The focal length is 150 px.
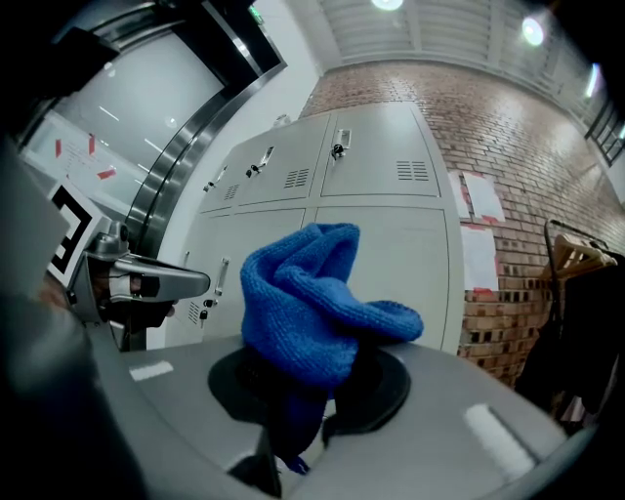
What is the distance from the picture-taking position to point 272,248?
3.15 inches

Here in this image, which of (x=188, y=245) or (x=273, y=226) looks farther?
(x=188, y=245)

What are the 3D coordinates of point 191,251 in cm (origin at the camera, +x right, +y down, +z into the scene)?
(-49.6, 0.6, 50.3)

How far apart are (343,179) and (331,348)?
354mm

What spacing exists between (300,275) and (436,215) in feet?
0.97

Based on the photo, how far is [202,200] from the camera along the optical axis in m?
0.61

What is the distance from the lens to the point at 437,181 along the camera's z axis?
246 millimetres

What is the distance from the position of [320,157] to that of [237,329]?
0.51 meters

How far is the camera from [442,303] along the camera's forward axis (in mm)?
184

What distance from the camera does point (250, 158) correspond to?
555 millimetres

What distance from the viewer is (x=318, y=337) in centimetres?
6.2

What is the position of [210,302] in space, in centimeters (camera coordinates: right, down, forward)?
(-28.0, 14.3, 34.3)

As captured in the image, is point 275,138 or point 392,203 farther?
point 275,138

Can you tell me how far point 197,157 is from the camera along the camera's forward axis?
1.876 ft

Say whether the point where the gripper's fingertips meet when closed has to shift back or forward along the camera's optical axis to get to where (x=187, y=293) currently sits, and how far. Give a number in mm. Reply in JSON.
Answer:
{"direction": "forward", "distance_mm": 25}

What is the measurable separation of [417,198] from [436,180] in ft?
0.24

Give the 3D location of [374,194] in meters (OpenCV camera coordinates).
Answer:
(0.131, -0.118, 0.291)

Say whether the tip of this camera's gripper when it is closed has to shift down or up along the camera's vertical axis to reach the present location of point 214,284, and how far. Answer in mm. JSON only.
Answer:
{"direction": "down", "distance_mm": 50}

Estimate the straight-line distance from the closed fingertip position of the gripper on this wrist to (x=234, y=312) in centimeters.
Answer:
30.6

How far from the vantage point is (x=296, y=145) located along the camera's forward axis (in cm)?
45.8

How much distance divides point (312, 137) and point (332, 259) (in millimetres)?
532

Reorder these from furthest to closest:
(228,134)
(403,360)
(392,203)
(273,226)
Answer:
(228,134)
(273,226)
(392,203)
(403,360)

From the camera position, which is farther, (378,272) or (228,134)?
(228,134)

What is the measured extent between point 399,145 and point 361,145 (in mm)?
104

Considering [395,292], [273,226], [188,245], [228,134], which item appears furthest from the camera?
[228,134]

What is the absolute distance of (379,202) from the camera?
11.04 inches

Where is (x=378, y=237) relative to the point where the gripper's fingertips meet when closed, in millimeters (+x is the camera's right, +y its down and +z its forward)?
(127, -75, 153)
